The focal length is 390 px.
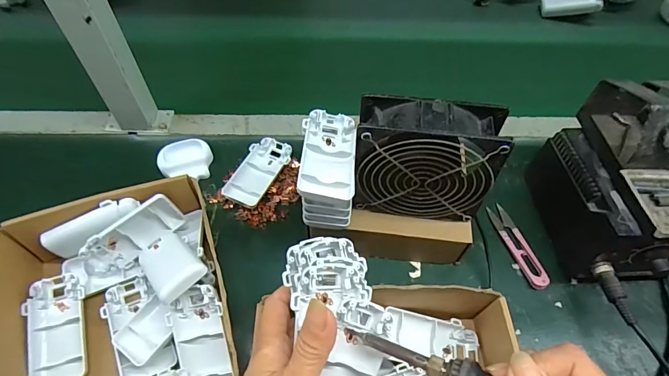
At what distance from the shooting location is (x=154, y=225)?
39.3 cm

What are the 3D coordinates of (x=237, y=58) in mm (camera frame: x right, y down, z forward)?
(-201, -270, 814)

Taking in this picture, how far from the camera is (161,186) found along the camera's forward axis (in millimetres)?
390

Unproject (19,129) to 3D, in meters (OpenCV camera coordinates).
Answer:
(-0.397, -0.074, 0.493)

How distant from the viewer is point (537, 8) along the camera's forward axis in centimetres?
71.7

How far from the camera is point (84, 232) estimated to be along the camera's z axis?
0.375 meters

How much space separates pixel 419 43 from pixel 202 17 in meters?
0.444

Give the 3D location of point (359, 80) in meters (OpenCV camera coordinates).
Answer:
(0.058, -0.245, 0.892)

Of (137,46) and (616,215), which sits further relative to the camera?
(137,46)

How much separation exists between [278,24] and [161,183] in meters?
0.545

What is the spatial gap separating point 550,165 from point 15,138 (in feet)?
2.082

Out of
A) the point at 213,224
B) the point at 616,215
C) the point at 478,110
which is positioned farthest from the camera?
the point at 213,224

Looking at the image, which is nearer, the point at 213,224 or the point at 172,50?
the point at 213,224

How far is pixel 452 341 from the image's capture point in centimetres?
36.6

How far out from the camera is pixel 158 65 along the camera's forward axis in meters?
0.731

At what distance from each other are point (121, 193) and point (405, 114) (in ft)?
0.908

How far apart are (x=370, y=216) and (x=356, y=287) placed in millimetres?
126

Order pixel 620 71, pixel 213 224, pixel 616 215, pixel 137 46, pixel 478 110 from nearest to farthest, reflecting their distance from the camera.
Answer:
1. pixel 478 110
2. pixel 616 215
3. pixel 213 224
4. pixel 137 46
5. pixel 620 71

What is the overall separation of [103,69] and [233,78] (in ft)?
1.381

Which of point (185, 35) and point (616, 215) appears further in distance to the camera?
point (185, 35)

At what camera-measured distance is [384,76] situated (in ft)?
2.894

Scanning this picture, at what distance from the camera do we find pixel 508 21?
2.463 ft

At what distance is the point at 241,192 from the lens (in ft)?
1.450
